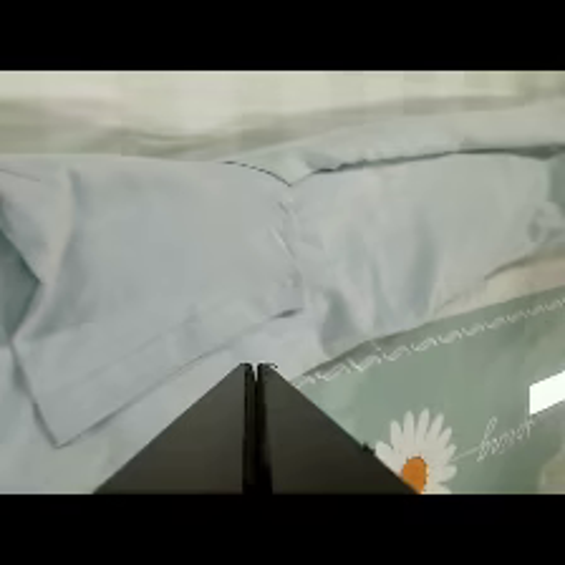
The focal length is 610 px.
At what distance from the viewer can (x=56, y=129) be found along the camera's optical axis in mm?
309

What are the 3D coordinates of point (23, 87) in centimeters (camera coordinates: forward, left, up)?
(29.7, 11.7, 10.1)

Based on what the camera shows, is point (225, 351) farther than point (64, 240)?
Yes

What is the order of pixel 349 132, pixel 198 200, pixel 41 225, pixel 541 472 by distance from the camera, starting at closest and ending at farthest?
pixel 41 225 → pixel 198 200 → pixel 349 132 → pixel 541 472

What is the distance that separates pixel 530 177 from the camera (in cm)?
57.3

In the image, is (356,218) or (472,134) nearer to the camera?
(356,218)

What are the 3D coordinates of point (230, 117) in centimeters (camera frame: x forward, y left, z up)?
(36.9, 2.0, 10.7)

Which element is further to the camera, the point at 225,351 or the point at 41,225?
the point at 225,351

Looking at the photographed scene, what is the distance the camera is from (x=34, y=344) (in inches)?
12.29

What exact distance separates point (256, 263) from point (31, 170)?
0.486 ft

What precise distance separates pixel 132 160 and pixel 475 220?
32.1 centimetres

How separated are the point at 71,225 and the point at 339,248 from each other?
193 mm

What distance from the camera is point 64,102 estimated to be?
0.310 metres

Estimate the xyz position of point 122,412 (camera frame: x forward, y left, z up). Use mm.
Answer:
(345, 80, -68)

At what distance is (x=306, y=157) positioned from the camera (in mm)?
408

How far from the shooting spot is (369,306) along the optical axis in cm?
45.7

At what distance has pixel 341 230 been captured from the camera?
43.3cm

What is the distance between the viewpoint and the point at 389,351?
476mm

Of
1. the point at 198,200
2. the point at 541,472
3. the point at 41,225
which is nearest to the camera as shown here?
the point at 41,225

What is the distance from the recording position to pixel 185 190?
35.6cm

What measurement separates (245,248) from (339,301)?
0.091 m

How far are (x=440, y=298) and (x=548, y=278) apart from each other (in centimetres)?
17.4

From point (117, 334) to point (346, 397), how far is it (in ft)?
0.626
